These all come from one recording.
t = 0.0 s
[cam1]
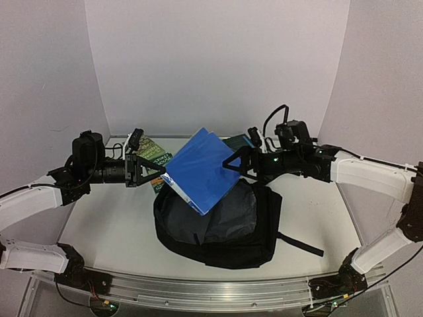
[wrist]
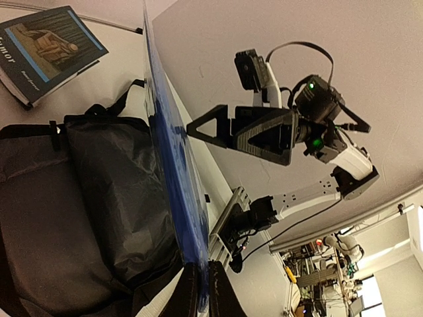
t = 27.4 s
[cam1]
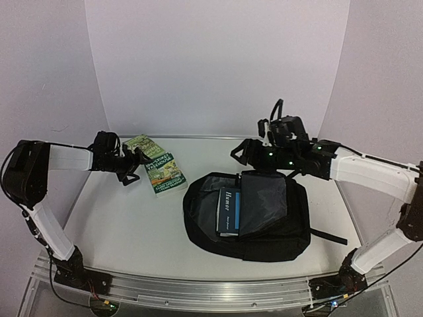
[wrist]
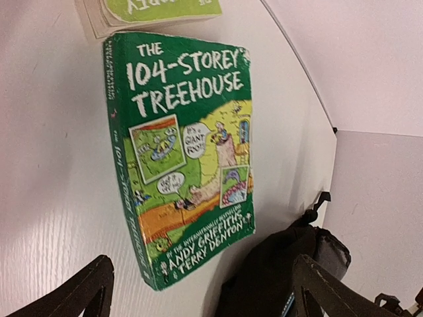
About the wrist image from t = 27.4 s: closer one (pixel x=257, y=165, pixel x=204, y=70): pixel x=204, y=70
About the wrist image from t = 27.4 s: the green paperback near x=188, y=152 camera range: 17.1 cm
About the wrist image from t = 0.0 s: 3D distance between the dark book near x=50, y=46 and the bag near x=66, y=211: 31.1 cm
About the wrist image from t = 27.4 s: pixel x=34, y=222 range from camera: 10.9 cm
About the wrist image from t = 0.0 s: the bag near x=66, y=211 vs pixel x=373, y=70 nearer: the bag near x=66, y=211
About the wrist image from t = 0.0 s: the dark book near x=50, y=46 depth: 32.9 cm
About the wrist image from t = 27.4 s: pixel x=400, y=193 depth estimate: 60.1 cm
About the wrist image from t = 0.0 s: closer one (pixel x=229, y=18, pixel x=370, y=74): pixel x=370, y=74
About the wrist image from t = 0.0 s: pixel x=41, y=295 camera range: 18.6 cm
